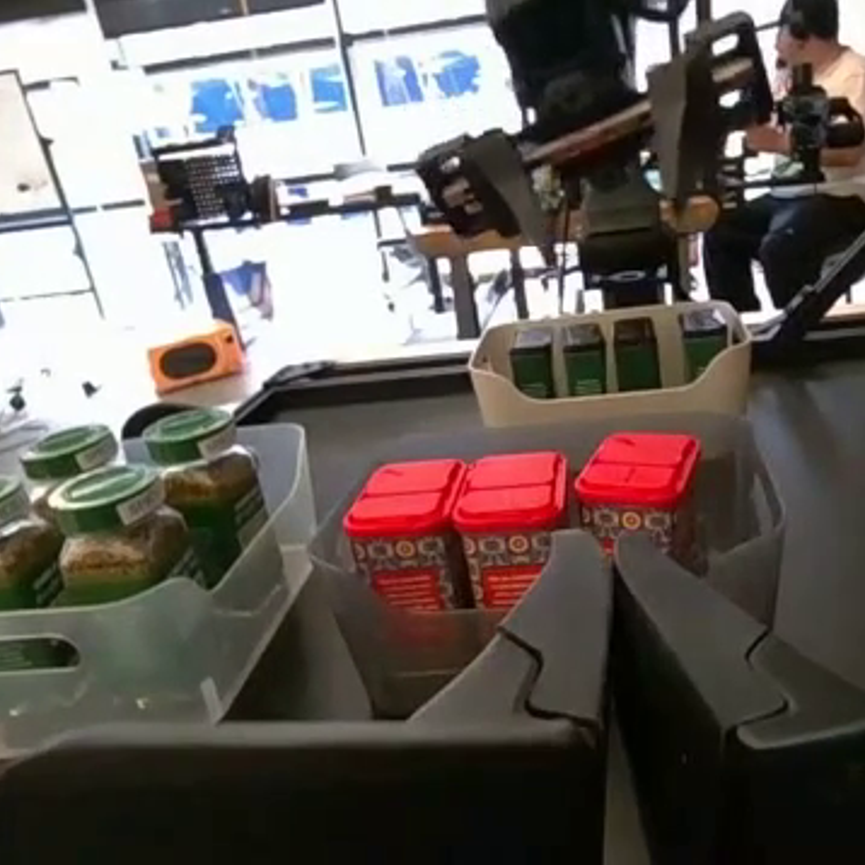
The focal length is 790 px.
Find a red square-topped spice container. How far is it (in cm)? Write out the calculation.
Location: (407, 549)
Endpoints: (349, 538), (455, 534)
Span in the image = sqrt((455 - 349)^2 + (538 - 534)^2) = 106 px
Physical span: about 4.7 cm
Depth = focal length * physical span / span in the image = 790 * 4.7 / 106 = 35.0 cm
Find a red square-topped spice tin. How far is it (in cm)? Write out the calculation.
Location: (636, 477)
Endpoints: (578, 496), (691, 499)
Span in the image = sqrt((691 - 578)^2 + (499 - 496)^2) = 113 px
Physical span: about 4.8 cm
Depth = focal length * physical span / span in the image = 790 * 4.8 / 113 = 33.6 cm
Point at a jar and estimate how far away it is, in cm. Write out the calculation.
Location: (192, 440)
Endpoints: (182, 413), (242, 550)
Span in the image = sqrt((242 - 182)^2 + (550 - 413)^2) = 150 px
Physical span: about 8.1 cm
Depth = focal length * physical span / span in the image = 790 * 8.1 / 150 = 42.7 cm
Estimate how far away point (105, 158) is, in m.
3.715
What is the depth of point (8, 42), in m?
3.553
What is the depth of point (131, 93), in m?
3.642
